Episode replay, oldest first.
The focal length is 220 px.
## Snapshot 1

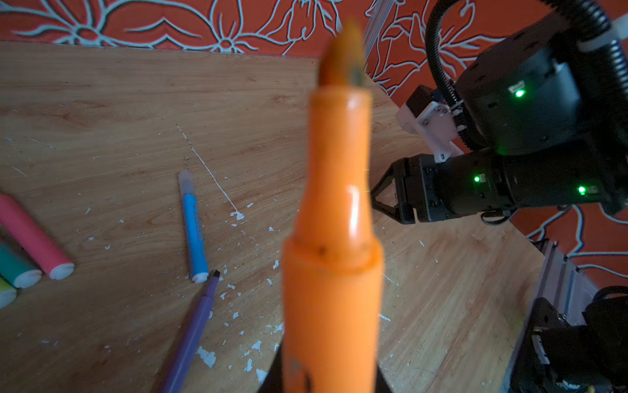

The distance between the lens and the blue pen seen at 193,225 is 0.248 meters.
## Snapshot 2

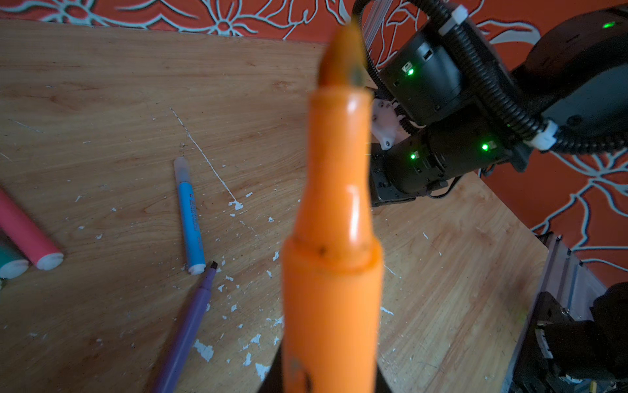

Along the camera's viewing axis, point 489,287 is 0.357 meters out.
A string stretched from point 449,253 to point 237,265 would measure 0.331 meters.
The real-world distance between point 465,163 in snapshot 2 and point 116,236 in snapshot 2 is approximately 0.332 meters.
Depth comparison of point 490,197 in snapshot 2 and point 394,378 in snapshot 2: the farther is point 490,197 in snapshot 2.
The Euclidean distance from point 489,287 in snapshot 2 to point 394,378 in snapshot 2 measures 0.234 meters.
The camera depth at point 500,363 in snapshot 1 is 0.302 meters.
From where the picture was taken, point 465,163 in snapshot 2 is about 0.191 meters away.
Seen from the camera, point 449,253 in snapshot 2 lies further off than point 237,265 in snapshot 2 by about 0.125 meters.
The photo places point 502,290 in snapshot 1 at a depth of 0.380 meters.
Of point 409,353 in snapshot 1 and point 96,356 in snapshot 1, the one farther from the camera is point 409,353 in snapshot 1.
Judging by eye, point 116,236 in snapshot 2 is 0.214 meters from the camera.
